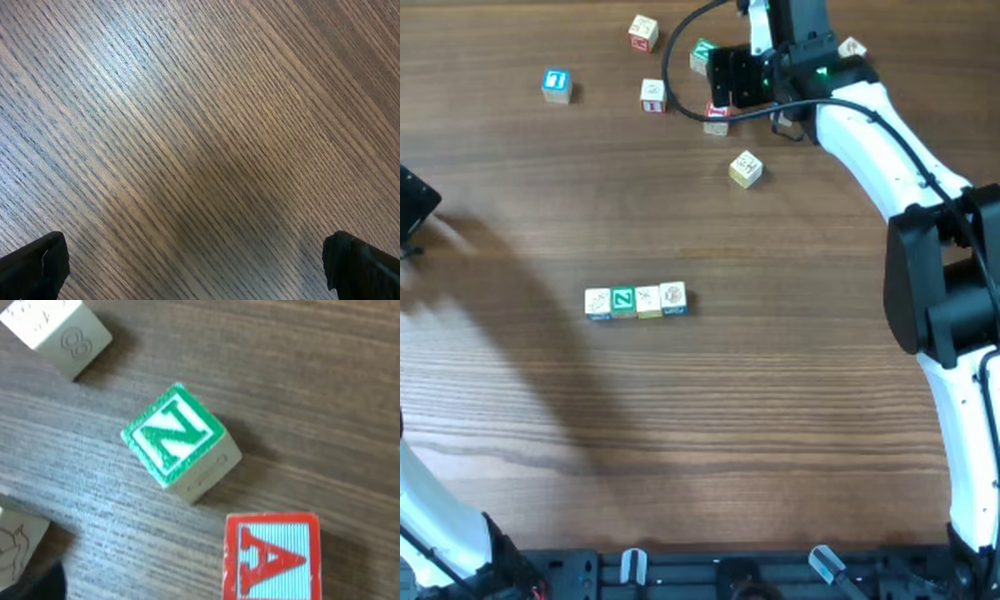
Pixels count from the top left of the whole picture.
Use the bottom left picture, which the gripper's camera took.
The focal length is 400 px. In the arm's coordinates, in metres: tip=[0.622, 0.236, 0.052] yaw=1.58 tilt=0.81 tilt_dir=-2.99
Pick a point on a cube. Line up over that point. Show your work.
Cube: pixel (273, 562)
Spot straight below the gripper: (257, 589)
Error right in the picture ≈ 0.005 m
Error up in the picture ≈ 0.007 m
Picture right, in the arm's axes = (cos(yaw), sin(yaw)) = (cos(1.58), sin(1.58)) = (-0.009, 1.000)
Picture up, in the arm's axes = (-sin(yaw), cos(yaw)) = (-1.000, -0.009)
Move = error right × picture right + error up × picture up = 0.005 × (-0.009, 1.000) + 0.007 × (-1.000, -0.009) = (-0.007, 0.005) m
Goal = tip + move = (0.622, 0.236) + (-0.007, 0.005) = (0.615, 0.241) m
Length of the move = √((-0.007)² + 0.005²) = 0.009 m
Lined up already (within 0.02 m)? 0.009 < 0.02, so yes
